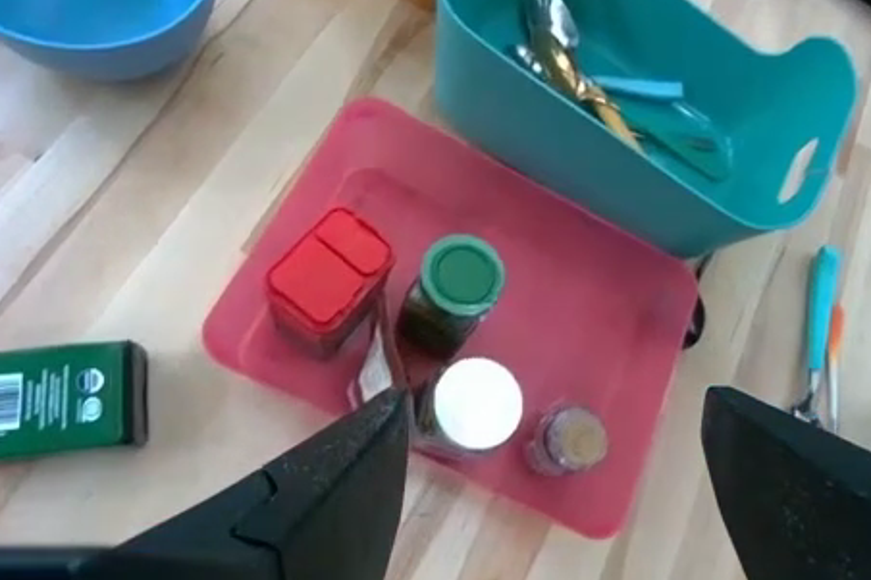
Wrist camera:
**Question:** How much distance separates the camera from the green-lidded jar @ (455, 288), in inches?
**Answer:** 12.5 in

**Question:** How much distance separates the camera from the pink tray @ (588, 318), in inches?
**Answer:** 17.9 in

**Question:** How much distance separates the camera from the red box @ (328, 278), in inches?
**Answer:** 12.9 in

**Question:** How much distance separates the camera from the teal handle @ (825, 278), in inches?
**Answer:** 20.1 in

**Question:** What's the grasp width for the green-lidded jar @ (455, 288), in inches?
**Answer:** 1.5 in

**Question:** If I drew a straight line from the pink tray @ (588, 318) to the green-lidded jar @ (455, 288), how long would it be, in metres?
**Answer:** 0.161 m

